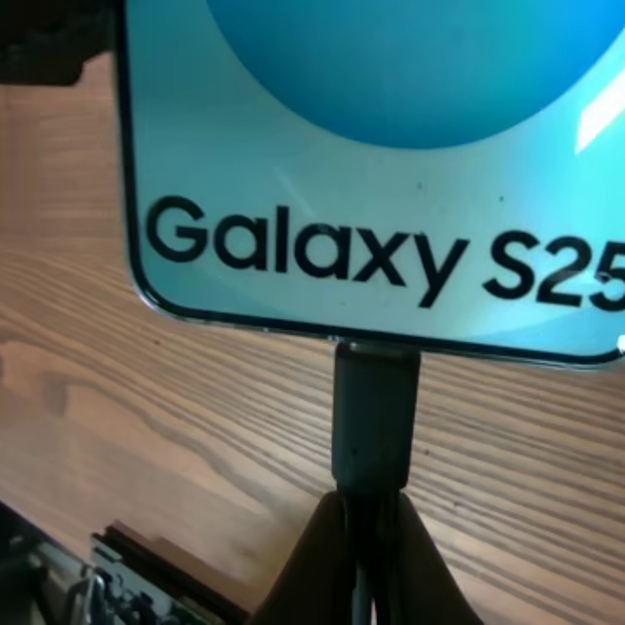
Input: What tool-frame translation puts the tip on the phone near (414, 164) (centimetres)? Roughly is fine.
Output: right: 1 centimetre, up: 6 centimetres and back: 1 centimetre
